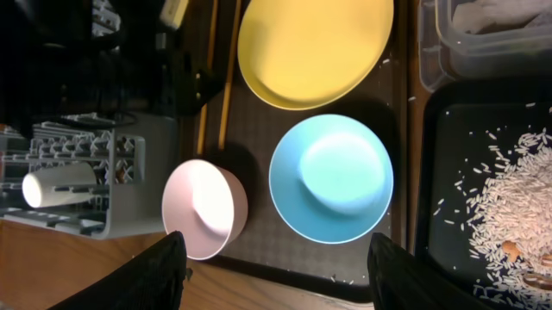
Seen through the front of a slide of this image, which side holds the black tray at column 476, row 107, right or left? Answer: right
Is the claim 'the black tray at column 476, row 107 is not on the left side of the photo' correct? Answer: yes
